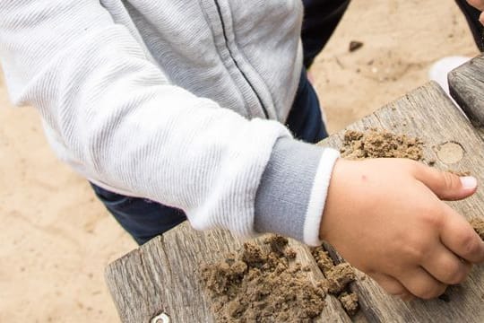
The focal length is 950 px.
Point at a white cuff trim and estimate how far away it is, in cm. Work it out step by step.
Pixel: (319, 196)
Endpoints: (308, 244), (330, 148)
Size in pixels = √((330 - 308)² + (244 - 148)²) = 98 px
True size ≈ 6.0 cm
Depth = focal length · true size / size in pixels = 950 · 6.0 / 98 = 58.2 cm
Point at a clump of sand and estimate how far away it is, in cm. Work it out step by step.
Pixel: (380, 145)
Endpoints: (343, 144), (422, 147)
Size in pixels = √((422 - 343)² + (147 - 144)²) = 79 px
True size ≈ 5.6 cm
Depth = focal length · true size / size in pixels = 950 · 5.6 / 79 = 67.3 cm
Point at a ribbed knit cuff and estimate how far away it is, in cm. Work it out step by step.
Pixel: (294, 190)
Endpoints: (282, 234), (306, 144)
Size in pixels = √((306 - 282)² + (234 - 144)²) = 93 px
True size ≈ 5.8 cm
Depth = focal length · true size / size in pixels = 950 · 5.8 / 93 = 59.2 cm
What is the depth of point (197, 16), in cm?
72.8
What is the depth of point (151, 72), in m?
0.63
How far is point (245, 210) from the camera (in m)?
0.58
